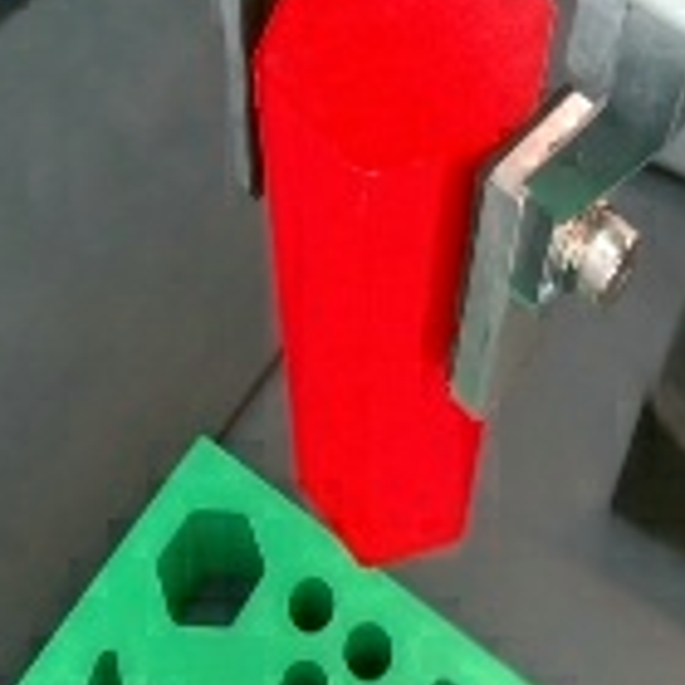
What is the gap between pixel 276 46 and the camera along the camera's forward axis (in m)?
0.13

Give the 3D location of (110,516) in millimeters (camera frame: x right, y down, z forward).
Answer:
(-128, 72, 414)

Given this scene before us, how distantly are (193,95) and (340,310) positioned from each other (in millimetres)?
368

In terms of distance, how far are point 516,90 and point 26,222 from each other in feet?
1.13

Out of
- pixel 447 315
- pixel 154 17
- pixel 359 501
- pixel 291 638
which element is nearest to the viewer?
pixel 447 315

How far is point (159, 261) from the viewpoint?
446mm

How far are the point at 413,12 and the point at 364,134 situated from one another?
0.079ft

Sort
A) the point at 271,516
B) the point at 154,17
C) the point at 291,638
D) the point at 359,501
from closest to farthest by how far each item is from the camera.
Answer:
the point at 359,501 < the point at 291,638 < the point at 271,516 < the point at 154,17

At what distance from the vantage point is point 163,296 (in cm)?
44.7

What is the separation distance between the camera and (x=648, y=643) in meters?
0.39

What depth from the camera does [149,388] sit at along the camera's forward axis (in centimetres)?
43.5

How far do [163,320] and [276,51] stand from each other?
0.33m

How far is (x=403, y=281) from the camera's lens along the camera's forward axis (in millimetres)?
124

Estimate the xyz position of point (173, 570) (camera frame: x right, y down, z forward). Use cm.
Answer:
(-8.6, 8.7, 38.6)

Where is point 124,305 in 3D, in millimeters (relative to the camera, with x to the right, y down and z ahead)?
(-123, -15, 431)

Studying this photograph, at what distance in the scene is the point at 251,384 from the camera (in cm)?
47.8

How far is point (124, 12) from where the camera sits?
45.1 cm

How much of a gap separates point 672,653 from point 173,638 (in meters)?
0.25

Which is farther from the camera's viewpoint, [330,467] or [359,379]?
[330,467]

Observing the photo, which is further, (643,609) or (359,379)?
(643,609)

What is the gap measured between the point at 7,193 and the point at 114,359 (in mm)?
85

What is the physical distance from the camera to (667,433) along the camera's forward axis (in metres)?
0.38

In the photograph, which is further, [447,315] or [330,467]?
[330,467]
